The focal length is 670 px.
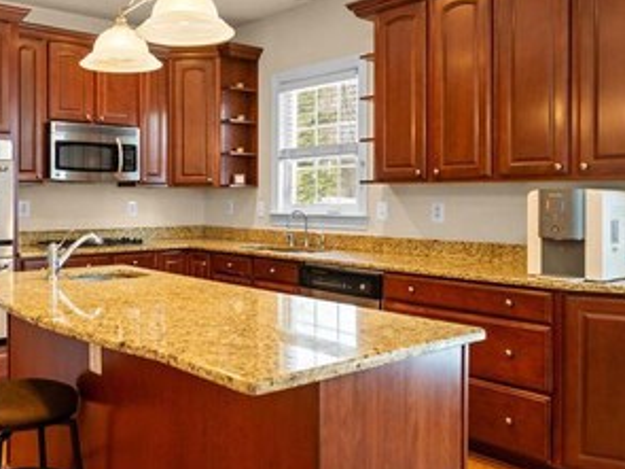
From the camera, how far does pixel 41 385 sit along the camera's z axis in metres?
2.21

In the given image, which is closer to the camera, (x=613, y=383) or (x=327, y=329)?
(x=327, y=329)

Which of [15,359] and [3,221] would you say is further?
[3,221]

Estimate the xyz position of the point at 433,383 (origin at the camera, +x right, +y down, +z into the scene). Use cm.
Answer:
(30, 38, 181)

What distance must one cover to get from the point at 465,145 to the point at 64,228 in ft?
9.69

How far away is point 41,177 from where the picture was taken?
4377mm

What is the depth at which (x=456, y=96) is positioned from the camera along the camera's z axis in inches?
144

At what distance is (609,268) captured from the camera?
304 cm

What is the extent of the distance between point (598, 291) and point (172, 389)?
1.89m

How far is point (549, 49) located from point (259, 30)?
2.63 m

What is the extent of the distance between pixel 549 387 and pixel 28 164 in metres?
3.35

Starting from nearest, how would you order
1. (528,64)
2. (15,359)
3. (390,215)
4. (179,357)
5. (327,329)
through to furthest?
(179,357) → (327,329) → (15,359) → (528,64) → (390,215)

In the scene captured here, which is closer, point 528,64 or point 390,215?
point 528,64

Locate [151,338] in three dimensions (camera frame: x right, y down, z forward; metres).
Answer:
(-0.40, 0.26, 1.62)

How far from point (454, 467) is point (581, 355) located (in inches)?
52.8

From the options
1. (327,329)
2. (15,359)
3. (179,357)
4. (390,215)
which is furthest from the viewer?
(390,215)

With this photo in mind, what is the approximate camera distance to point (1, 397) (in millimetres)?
2092

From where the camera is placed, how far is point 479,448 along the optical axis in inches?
134

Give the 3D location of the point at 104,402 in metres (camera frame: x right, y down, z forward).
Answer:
(-0.70, 0.56, 2.18)

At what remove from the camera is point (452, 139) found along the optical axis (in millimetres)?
3691

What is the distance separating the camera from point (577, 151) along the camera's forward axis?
3256 mm

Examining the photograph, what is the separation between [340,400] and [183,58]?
4029 mm

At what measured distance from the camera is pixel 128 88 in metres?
4.82
